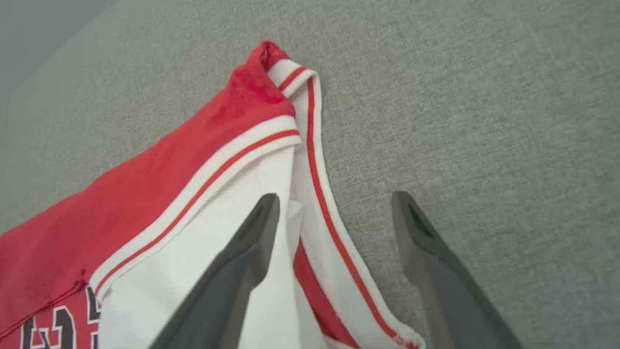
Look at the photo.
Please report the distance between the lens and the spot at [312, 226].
5.4 inches.
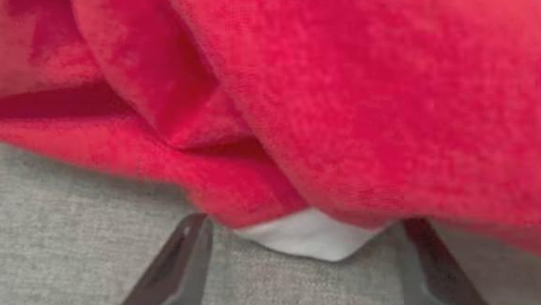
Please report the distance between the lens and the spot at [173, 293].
3.1 inches.
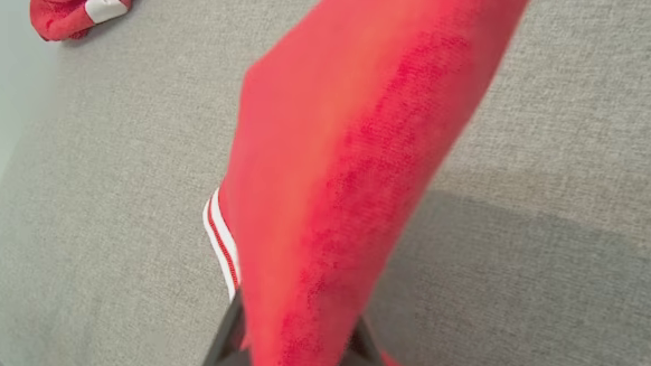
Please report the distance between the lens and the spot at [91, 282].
14.8 inches.
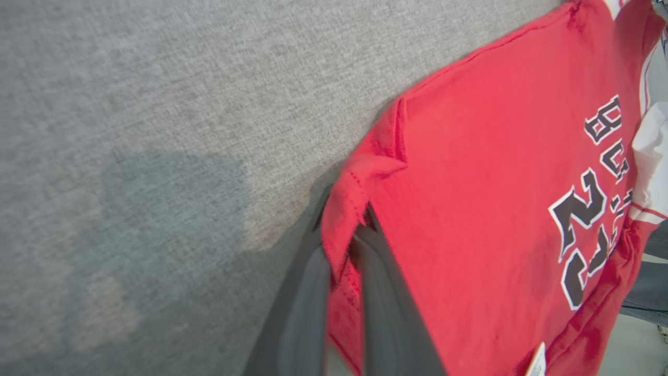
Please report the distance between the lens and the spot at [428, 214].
4.6 inches.
